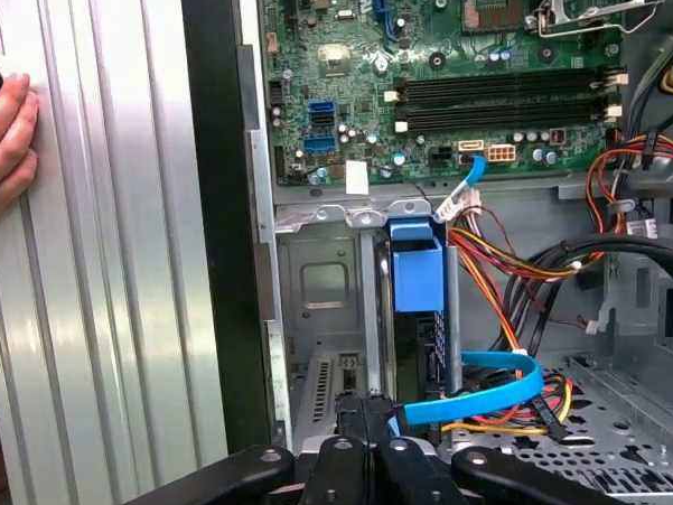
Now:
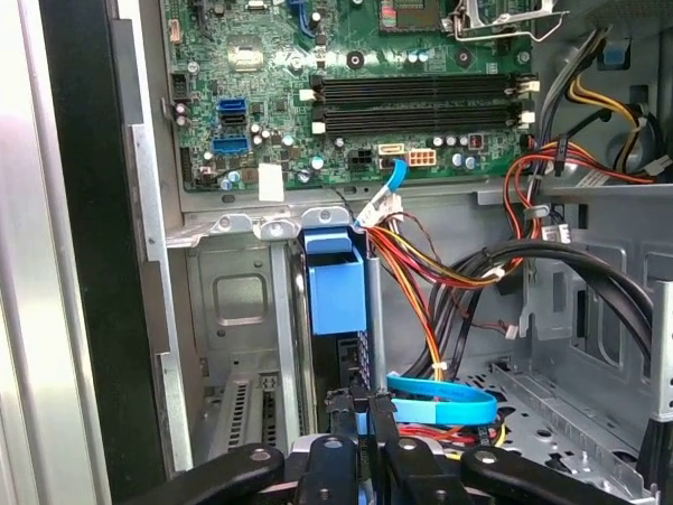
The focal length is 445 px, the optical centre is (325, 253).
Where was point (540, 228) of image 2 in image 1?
[624, 223]
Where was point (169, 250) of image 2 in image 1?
[276, 234]
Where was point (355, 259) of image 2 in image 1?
[435, 246]
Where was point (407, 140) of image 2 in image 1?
[486, 136]
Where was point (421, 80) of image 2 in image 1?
[502, 77]
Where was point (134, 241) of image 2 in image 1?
[250, 226]
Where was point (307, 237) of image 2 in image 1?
[393, 226]
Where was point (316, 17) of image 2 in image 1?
[400, 22]
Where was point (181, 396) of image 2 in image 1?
[282, 358]
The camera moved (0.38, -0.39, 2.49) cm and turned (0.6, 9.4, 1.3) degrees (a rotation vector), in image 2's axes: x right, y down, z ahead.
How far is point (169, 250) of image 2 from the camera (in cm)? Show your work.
In image 1: (276, 234)
Lens distortion: small
Without the rotation = (276, 234) rotated by (-0.6, -9.4, -1.3) degrees = (200, 240)
Shift in x = 200 - 169 = 31 px
Pixels from centre = 200 - 325 = -125 px
Depth = (focal length * move right - pixels from centre * move ahead) / shift = (445 * 0.38 - (-125) * 2.49) / 31 = (169.1 - (-311.25)) / 31 = 480.35 / 31 = 15.5 cm
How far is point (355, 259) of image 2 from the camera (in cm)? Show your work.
In image 1: (435, 246)
Lens distortion: small
Without the rotation = (435, 246) rotated by (-0.6, -9.4, -1.3) degrees = (360, 249)
Shift in y = 249 - 259 = -10 px
Pixels from centre = 249 - 253 = -4 px
Depth = (focal length * move down - pixels from centre * move ahead) / shift = (445 * (-0.39) - (-4) * 2.49) / (-10) = (-173.55 - (-9.96)) / (-10) = -163.59 / (-10) = 16.4 cm
